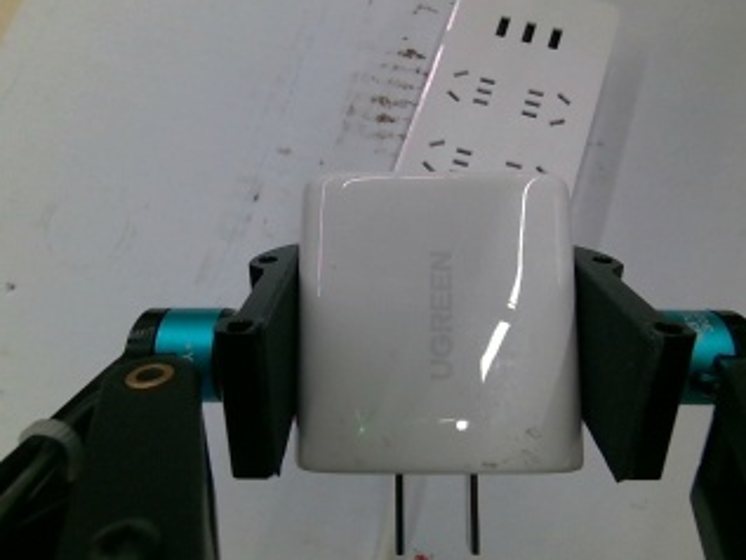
Someone sharing the camera's viewpoint is told to glance toward the power strip. With 12 o'clock straight ahead, should they glance nearer 3 o'clock or 9 o'clock?
3 o'clock
Which way should the power strip slide to reach the farther side edge of the photo, right or left?
Left
If the power strip gets picked up only if it is not closer to the camera than the white UGREEN charger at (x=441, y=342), does the power strip get picked up?
Yes
